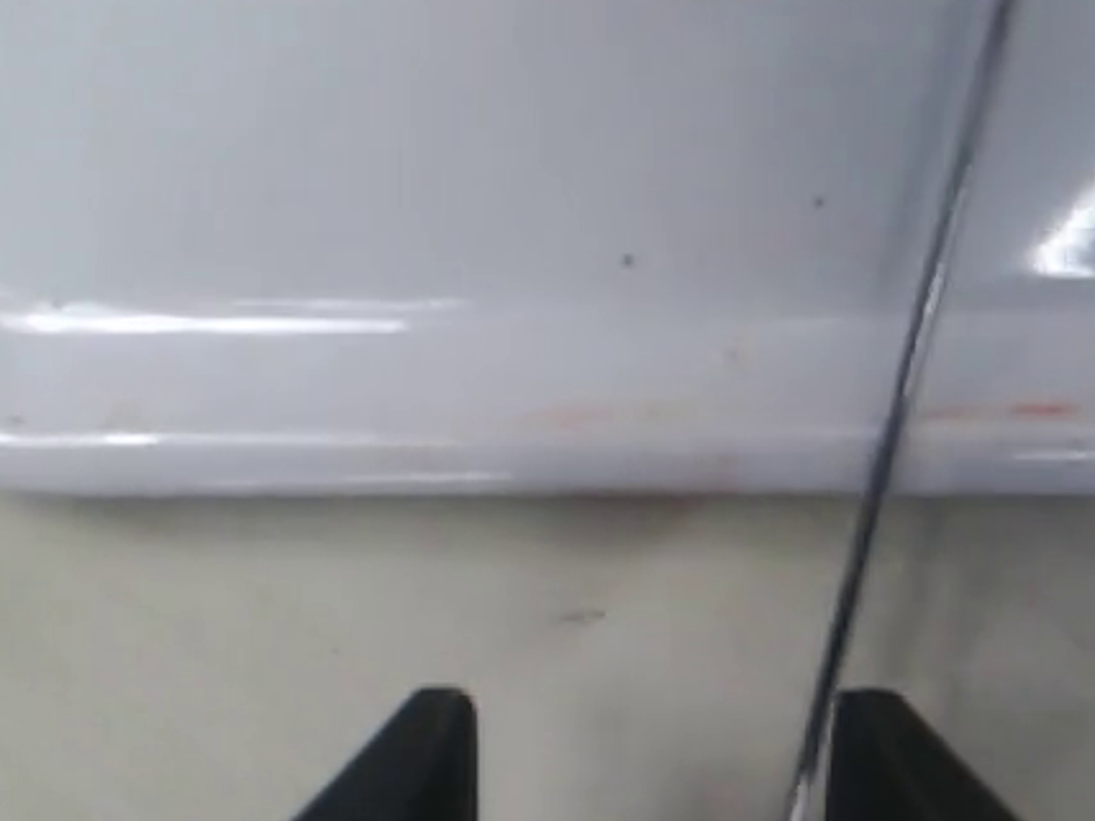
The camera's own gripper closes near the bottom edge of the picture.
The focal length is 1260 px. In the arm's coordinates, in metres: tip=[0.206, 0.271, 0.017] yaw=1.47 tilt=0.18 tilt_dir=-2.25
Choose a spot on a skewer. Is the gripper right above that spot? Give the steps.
Skewer: at (870, 499)
Spot straight below the gripper: (688, 666)
Error right in the image ≈ 0.020 m
Error up in the image ≈ 0.021 m
Image right, in the arm's axes = (cos(yaw), sin(yaw)) = (cos(1.47), sin(1.47)) = (0.101, 0.995)
Image up, in the arm's axes = (-sin(yaw), cos(yaw)) = (-0.995, 0.101)
Move = error right × image right + error up × image up = 0.020 × (0.101, 0.995) + 0.021 × (-0.995, 0.101) = (-0.019, 0.022) m
Goal = tip + move = (0.206, 0.271) + (-0.019, 0.022) = (0.187, 0.293) m
Length of the move = √((-0.019)² + 0.022²) = 0.029 m
Lined up (within 0.02 m)? 0.029 ≥ 0.02, so no
